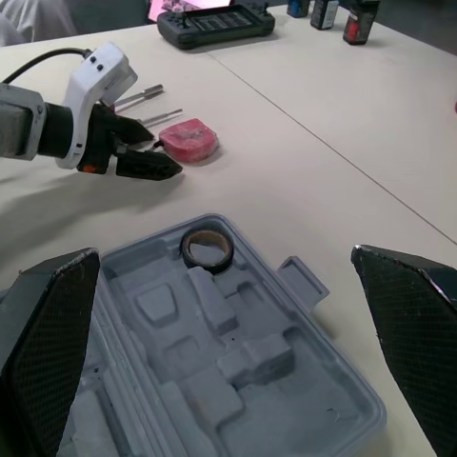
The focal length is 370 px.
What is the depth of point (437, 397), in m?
0.069
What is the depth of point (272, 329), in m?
0.262
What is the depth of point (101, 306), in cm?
27.1
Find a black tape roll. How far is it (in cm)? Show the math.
Position in the image: (208, 233)
Edges: (182, 240), (234, 254)
Apparent span = sqrt((234 - 182)**2 + (254 - 240)**2) = 54 px
Real span ~ 4.5 cm
Distance from the camera = focal length * real span / apparent span = 370 * 4.5 / 54 = 30.8 cm
